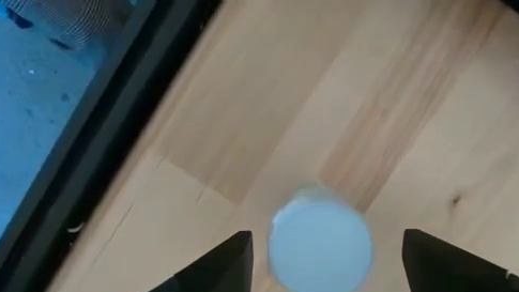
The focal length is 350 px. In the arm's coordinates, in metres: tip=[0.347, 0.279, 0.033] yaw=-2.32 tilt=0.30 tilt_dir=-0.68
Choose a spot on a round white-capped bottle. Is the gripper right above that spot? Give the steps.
Round white-capped bottle: pixel (320, 245)
Going straight down, the gripper lands at: (331, 245)
Gap right in the image ~ -0.004 m
Gap up in the image ~ 0.006 m
Image right, in the arm's axes = (cos(yaw), sin(yaw)) = (cos(-2.32), sin(-2.32)) = (-0.681, -0.732)
Image up, in the arm's axes = (-sin(yaw), cos(yaw)) = (0.732, -0.681)
Move = gap right * image right + gap up * image up = -0.004 * (-0.681, -0.732) + 0.006 * (0.732, -0.681) = (0.007, -0.001) m
Goal = tip + move = (0.347, 0.279) + (0.007, -0.001) = (0.354, 0.278) m
Length of the move = sqrt(0.007**2 + (-0.001)**2) = 0.007 m
Lined up (within 0.02 m)? 0.007 < 0.02, so yes
